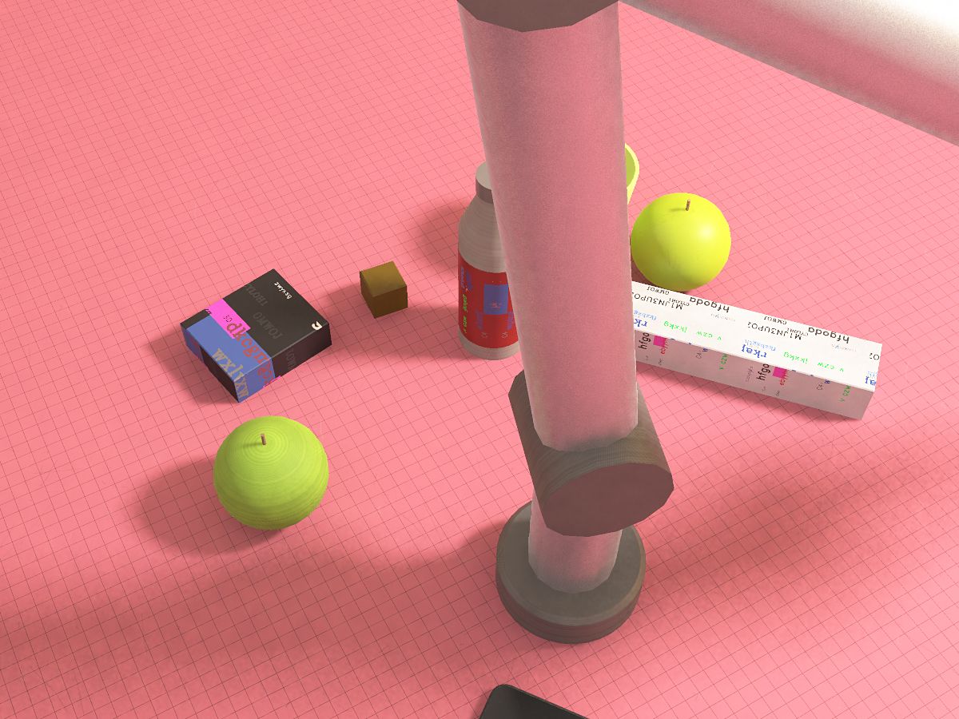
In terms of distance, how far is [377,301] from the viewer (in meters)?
0.917

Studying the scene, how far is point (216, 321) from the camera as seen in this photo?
893mm

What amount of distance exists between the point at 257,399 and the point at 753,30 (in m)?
0.561

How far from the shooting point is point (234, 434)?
0.789 m

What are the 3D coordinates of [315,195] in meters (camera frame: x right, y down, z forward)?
(-0.139, -0.139, 1.014)

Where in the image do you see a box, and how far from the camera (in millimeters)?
[754,351], 871 millimeters

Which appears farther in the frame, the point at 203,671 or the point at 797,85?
the point at 797,85

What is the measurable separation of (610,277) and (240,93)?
66.9 centimetres

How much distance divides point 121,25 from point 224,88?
142mm

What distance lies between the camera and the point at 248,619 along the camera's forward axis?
30.62 inches

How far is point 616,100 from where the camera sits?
1.474 feet

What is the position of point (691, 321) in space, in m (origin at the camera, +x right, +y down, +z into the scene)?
(0.157, -0.028, 0.887)

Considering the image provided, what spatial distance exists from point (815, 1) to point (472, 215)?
43.1 centimetres

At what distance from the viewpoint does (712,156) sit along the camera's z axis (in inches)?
41.30

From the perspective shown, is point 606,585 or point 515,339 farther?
point 515,339

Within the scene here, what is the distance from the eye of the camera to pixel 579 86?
1.399 feet

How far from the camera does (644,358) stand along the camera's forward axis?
35.59 inches
